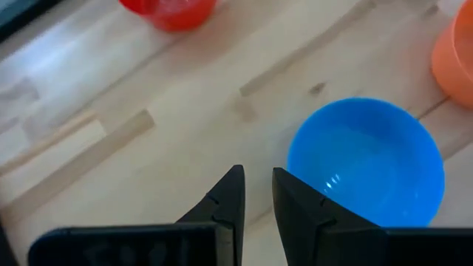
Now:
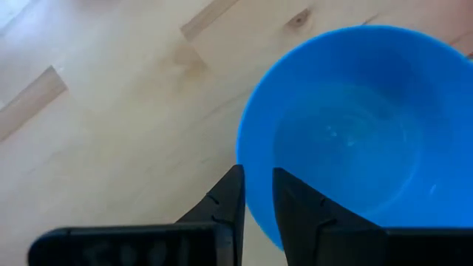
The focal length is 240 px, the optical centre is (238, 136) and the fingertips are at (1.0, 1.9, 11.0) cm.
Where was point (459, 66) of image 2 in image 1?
[417, 127]
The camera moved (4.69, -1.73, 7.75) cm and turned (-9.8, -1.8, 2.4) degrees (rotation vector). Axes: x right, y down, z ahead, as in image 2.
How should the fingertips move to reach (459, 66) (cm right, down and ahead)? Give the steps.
Same point in image 1: (417, 127)
Lens distortion: small, but the point shifts too little to triangulate reliably
Estimated depth ≈ 11.3 cm
Right of the camera = (x - centre x) × depth / focal length = (459 - 238) × 11.3 / 240 = 10.4 cm
Down from the camera = (y - centre y) × depth / focal length = (66 - 136) × 11.3 / 240 = -3.3 cm
From the fingertips = (right, down, depth) - fingertips = (10.4, -3.3, 11.3) - (1.0, 1.9, 11.0) = (9.4, -5.2, 0.3) cm
Would the fingertips close on that exact spot? no
